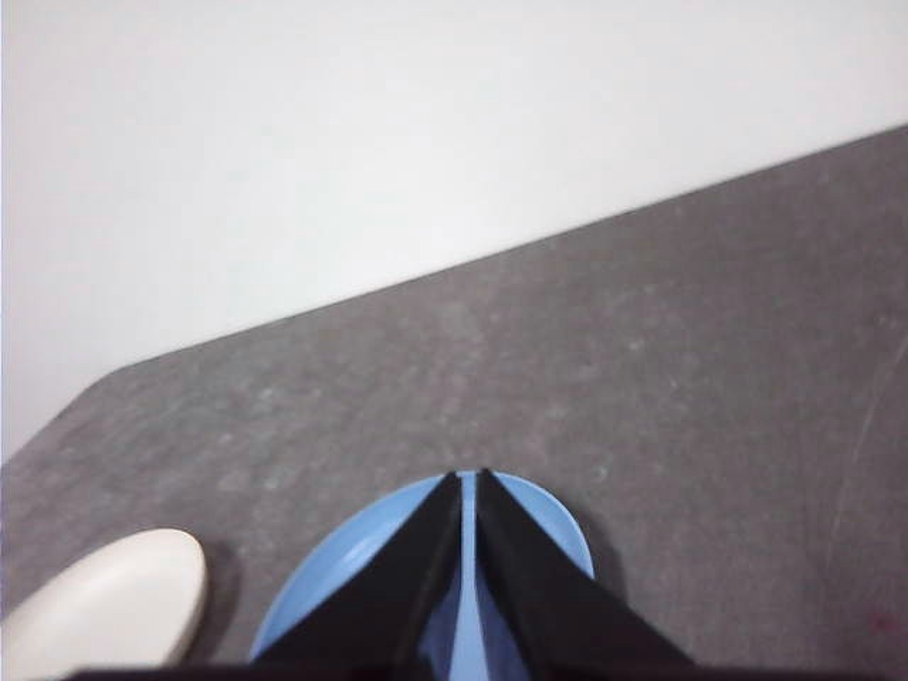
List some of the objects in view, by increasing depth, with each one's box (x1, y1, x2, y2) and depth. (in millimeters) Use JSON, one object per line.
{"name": "blue plate", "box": [250, 471, 593, 681], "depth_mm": 420}
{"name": "white plate", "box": [1, 529, 206, 681], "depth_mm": 477}

